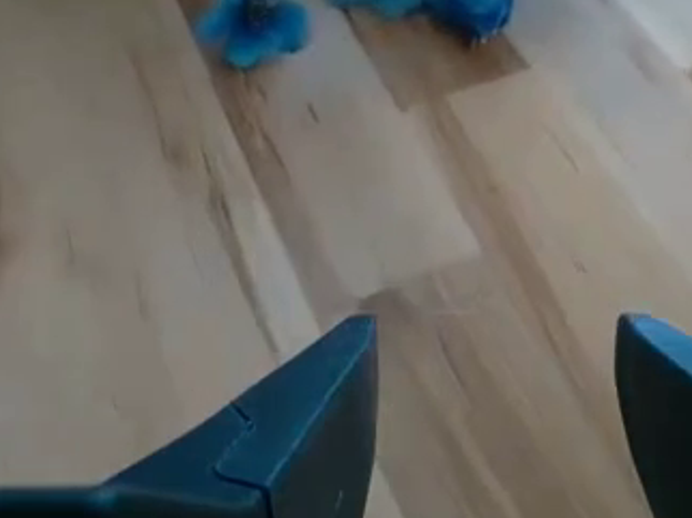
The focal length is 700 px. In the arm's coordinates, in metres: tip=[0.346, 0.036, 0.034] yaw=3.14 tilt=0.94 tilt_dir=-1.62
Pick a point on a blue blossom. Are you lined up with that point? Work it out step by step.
Blue blossom: pixel (252, 22)
Where the gripper would land if it went straight down: (480, 438)
Offset right in the picture ~ -0.065 m
Offset up in the picture ~ 0.120 m
Picture right, in the arm's axes = (cos(yaw), sin(yaw)) = (cos(3.14), sin(3.14)) = (-1.000, 0.002)
Picture up, in the arm's axes = (-sin(yaw), cos(yaw)) = (-0.002, -1.000)
Move = offset right * picture right + offset up * picture up = -0.065 * (-1.000, 0.002) + 0.120 * (-0.002, -1.000) = (0.065, -0.120) m
New position = tip + move = (0.346, 0.036) + (0.065, -0.120) = (0.411, -0.084) m
Distance to move = sqrt(0.065**2 + (-0.120)**2) = 0.136 m
Lined up (within 0.02 m)? 0.136 >= 0.02, so no
